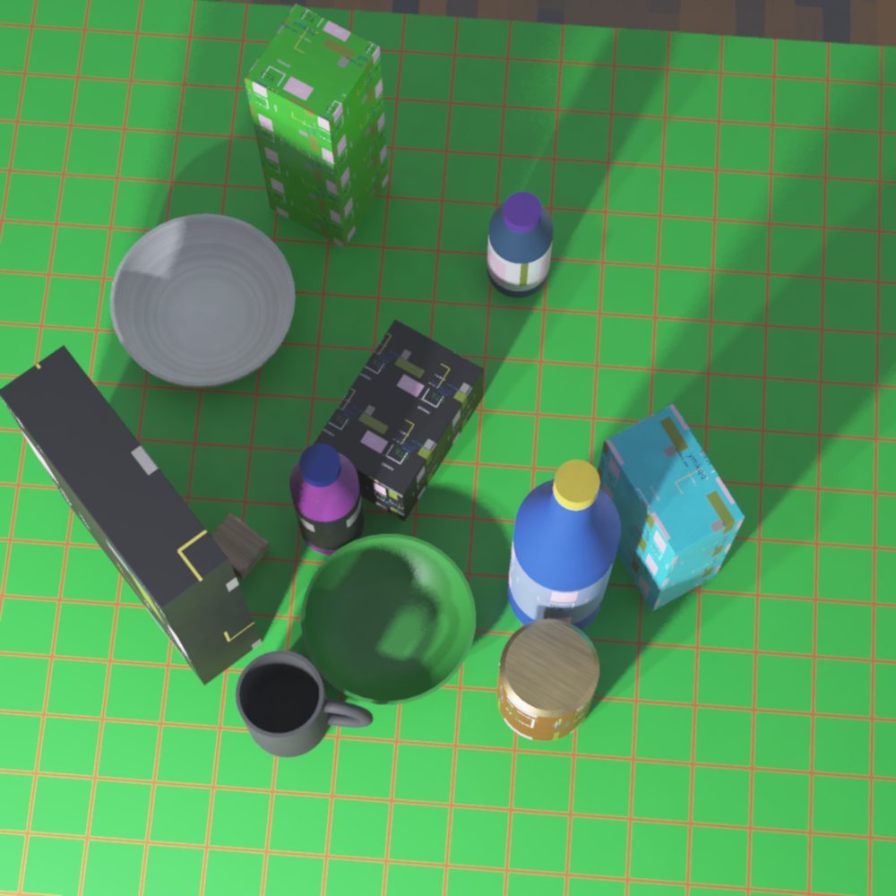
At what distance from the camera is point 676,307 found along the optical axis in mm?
1744

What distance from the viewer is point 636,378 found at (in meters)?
1.725

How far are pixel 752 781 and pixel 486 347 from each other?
41.5 cm

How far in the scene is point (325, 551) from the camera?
65.72 inches

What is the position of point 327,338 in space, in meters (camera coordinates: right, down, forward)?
(-0.100, -0.091, 1.736)

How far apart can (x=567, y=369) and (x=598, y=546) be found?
0.295 meters

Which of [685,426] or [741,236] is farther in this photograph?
[741,236]

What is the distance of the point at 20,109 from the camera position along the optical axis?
180.1cm

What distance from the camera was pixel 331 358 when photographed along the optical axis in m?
1.730

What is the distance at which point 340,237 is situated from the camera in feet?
5.717

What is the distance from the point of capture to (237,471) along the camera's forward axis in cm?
170.0

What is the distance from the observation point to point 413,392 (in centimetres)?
164.5

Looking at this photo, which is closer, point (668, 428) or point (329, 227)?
point (668, 428)

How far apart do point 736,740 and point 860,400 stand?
30.4 cm

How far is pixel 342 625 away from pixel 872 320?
0.510m

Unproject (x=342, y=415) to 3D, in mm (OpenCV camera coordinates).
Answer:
(-83, -26, 1640)

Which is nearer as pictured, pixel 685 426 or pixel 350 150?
pixel 685 426
